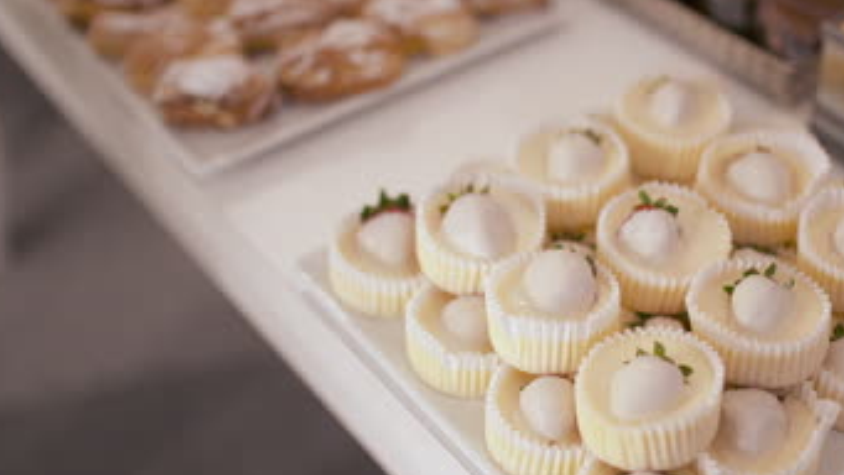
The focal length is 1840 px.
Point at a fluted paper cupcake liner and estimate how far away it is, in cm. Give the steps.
Location: (659, 431)
Opposite edges: (582, 436), (723, 382)
Size in pixels = sqrt((723 - 582)^2 + (436 - 382)^2) = 151 px
True size ≈ 6.5 cm
Depth = focal length * true size / size in pixels = 1840 * 6.5 / 151 = 79.2 cm
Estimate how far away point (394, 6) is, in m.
1.146
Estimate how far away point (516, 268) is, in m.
0.867
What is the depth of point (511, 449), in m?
0.827
